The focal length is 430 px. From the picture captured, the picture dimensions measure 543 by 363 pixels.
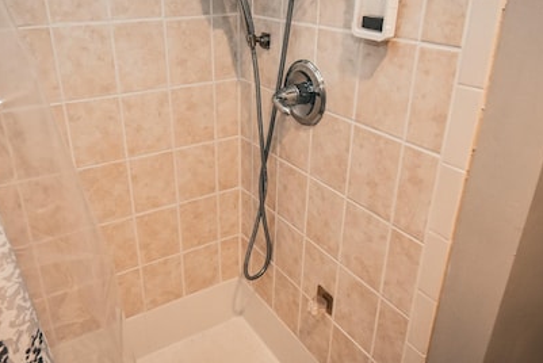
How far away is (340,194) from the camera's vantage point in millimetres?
1164

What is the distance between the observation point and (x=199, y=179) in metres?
1.55

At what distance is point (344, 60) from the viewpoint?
1.04 metres

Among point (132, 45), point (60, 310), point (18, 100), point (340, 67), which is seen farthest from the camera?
point (132, 45)

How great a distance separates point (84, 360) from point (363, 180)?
0.74 m

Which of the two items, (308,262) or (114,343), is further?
(308,262)

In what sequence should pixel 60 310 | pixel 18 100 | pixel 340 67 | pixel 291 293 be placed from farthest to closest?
pixel 291 293
pixel 340 67
pixel 60 310
pixel 18 100

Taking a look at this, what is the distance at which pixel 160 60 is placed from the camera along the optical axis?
131cm

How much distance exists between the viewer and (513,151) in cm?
76

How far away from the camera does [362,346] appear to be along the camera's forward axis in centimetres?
123

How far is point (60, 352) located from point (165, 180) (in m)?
0.74

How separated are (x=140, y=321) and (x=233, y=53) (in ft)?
3.46

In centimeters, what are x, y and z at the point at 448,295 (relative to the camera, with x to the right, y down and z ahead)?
(37, 24, 93)

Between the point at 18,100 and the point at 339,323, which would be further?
the point at 339,323

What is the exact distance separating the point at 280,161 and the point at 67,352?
31.7 inches

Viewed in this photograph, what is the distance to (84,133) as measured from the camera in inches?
49.6

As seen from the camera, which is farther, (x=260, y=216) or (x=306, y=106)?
(x=260, y=216)

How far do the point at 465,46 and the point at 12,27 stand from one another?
2.46ft

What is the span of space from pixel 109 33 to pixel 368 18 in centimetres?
73

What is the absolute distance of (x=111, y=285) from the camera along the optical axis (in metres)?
0.93

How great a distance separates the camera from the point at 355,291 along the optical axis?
1198 millimetres

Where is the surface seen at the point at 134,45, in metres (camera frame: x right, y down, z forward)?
(-0.41, -0.40, 1.25)

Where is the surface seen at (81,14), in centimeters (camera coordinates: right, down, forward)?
(-52, -46, 114)
